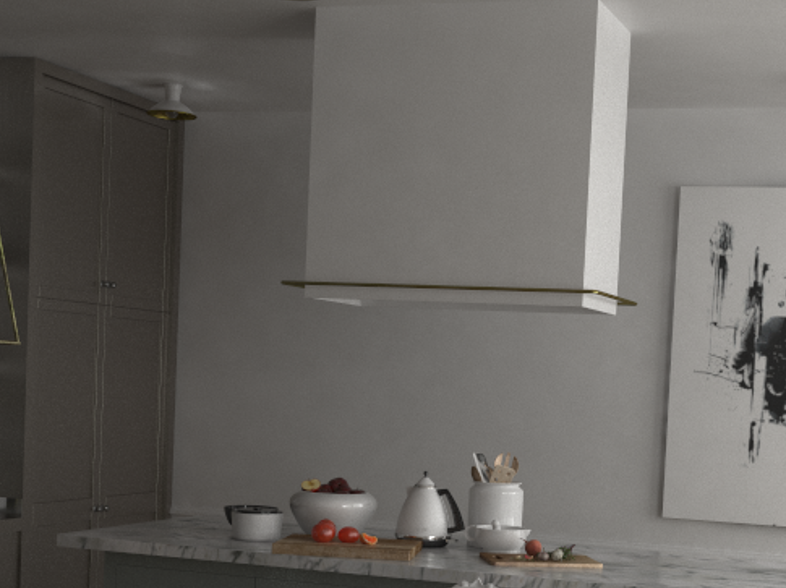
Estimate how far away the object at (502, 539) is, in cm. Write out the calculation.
Endpoints: (466, 532), (527, 538)
Real span ≈ 18.8 cm
Span in pixels = √((527 - 466)² + (538 - 532)²) = 61 px
Focal length ≈ 1440 px
Depth = focal length · real span / span in pixels = 1440 · 18.8 / 61 = 443.8 cm
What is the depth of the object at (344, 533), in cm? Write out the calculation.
Endpoints: (310, 534), (377, 537)
Real span ≈ 19.6 cm
Span in pixels = √((377 - 310)² + (537 - 534)²) = 67 px
Depth = focal length · real span / span in pixels = 1440 · 19.6 / 67 = 421.3 cm
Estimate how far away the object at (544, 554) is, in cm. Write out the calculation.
Endpoints: (503, 557), (573, 550)
Real span ≈ 20.8 cm
Span in pixels = √((573 - 503)² + (557 - 550)²) = 70 px
Depth = focal length · real span / span in pixels = 1440 · 20.8 / 70 = 427.9 cm
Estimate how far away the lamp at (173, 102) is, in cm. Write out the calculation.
Endpoints: (148, 113), (196, 114)
Real span ≈ 19.0 cm
Span in pixels = √((196 - 148)² + (114 - 113)²) = 48 px
Depth = focal length · real span / span in pixels = 1440 · 19.0 / 48 = 570.0 cm
